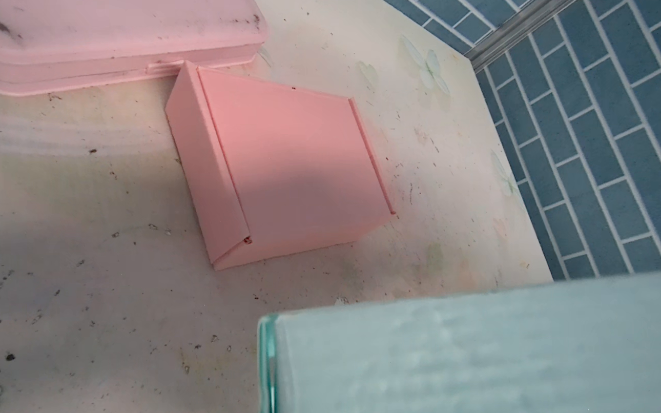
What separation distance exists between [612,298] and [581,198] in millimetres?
732

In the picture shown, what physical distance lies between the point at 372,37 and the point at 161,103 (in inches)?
13.87

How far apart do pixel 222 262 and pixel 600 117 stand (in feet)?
2.435

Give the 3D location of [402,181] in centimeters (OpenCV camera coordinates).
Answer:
(7.8, -2.2, 41.7)

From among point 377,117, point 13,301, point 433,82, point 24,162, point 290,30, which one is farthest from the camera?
point 433,82

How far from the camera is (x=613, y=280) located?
0.274ft

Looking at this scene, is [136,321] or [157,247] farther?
[157,247]

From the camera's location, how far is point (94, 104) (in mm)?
194

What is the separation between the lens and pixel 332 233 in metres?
0.247

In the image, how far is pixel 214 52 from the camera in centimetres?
25.1

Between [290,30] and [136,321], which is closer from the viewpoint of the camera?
[136,321]

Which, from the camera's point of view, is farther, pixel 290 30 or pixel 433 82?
pixel 433 82

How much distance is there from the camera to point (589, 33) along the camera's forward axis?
731 millimetres

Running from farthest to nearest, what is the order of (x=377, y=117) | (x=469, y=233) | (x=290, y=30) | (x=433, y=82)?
(x=433, y=82) > (x=469, y=233) > (x=377, y=117) > (x=290, y=30)

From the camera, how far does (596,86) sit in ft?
2.334

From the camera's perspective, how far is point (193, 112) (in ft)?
0.646

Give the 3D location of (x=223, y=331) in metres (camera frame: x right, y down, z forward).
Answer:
(-0.064, 0.070, 0.191)

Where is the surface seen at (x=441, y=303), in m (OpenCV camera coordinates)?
(0.023, 0.020, 0.075)

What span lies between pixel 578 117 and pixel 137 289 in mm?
793

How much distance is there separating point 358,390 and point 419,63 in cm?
59.6

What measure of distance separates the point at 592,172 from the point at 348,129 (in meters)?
0.595

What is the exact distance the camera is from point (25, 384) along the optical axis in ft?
0.392

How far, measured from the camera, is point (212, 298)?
19.5 cm
